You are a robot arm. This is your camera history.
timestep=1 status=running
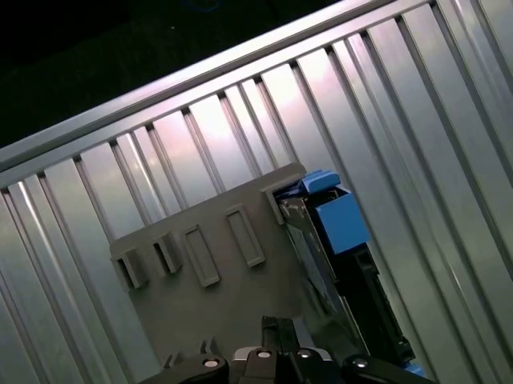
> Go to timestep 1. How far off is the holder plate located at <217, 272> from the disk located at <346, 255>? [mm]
167
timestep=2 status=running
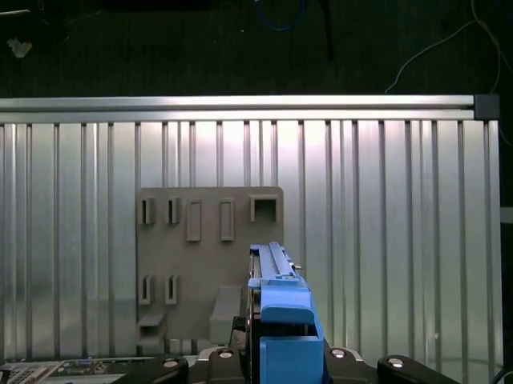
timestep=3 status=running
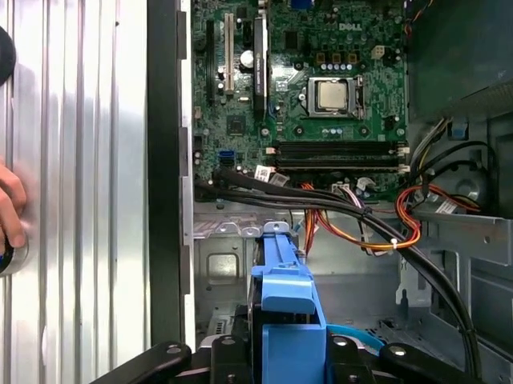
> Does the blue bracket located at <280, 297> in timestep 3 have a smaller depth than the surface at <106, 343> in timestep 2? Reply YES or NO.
YES
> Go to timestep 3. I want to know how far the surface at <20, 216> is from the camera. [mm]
363
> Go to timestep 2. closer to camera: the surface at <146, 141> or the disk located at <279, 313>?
disk located at <279, 313>
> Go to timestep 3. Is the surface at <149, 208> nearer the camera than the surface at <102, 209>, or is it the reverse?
surface at <149, 208>
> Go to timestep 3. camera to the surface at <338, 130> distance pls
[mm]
354
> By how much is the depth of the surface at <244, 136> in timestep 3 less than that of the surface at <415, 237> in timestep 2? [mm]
107
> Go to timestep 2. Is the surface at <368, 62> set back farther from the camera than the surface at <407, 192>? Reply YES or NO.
YES
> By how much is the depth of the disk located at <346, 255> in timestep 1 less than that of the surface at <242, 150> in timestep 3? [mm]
193
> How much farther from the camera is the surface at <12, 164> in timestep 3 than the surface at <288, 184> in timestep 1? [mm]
88
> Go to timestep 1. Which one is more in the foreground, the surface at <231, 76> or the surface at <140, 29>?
surface at <231, 76>
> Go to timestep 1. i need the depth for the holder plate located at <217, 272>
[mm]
301
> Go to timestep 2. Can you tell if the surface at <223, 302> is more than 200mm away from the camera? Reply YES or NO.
YES
